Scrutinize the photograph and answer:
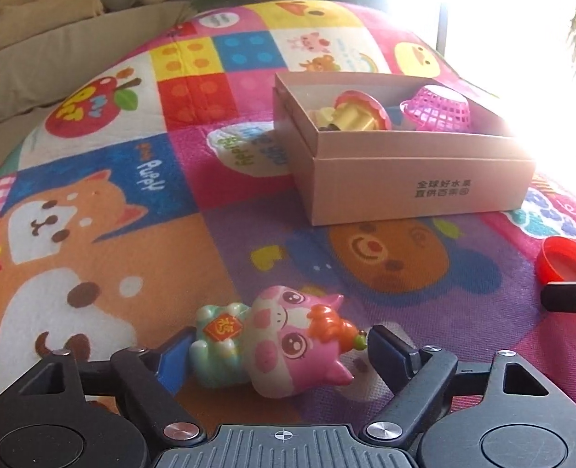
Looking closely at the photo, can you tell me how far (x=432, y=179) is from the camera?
22.9 centimetres

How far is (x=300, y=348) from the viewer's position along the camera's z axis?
119 mm

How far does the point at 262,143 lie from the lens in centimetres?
36.0

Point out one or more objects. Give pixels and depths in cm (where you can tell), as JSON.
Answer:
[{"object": "pink pig toy", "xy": [281, 344], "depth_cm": 11.9}, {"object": "grey sofa", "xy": [5, 78]}]

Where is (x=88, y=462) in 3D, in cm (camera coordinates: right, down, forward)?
(-3.6, 4.1, 4.4)

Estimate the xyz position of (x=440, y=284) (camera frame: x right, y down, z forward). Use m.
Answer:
(0.095, 0.031, 0.198)

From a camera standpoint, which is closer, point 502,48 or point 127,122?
point 127,122

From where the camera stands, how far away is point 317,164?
21.0 centimetres

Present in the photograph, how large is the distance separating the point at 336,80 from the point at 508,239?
254mm

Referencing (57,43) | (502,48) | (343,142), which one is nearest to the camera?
(343,142)

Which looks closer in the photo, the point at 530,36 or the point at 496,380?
the point at 496,380

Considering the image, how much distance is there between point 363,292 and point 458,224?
114 millimetres

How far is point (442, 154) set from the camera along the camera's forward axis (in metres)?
0.220

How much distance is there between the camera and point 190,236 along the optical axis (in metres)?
0.234

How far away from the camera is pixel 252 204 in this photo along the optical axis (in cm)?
26.5

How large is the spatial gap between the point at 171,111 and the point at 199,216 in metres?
0.235

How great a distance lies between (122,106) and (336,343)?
0.418m

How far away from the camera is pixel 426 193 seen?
236 mm
